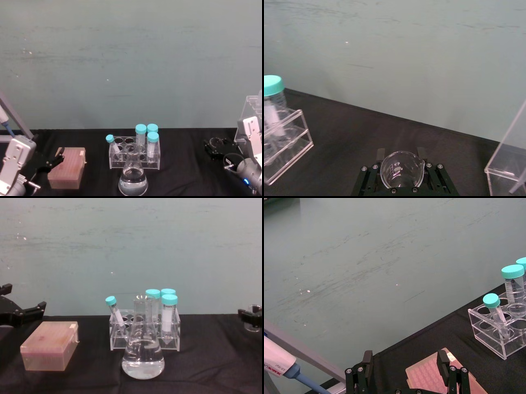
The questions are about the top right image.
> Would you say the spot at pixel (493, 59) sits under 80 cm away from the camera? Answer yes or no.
yes
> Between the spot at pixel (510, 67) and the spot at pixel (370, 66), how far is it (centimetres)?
Straight line: 44.5 cm.
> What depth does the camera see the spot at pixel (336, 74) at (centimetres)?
The depth is 68.8 cm.
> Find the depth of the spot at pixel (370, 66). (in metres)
0.609 m, roughly.
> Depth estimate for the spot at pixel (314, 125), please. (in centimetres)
30.6 cm, roughly.
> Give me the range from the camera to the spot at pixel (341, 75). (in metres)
Somewhere near 0.684 m.
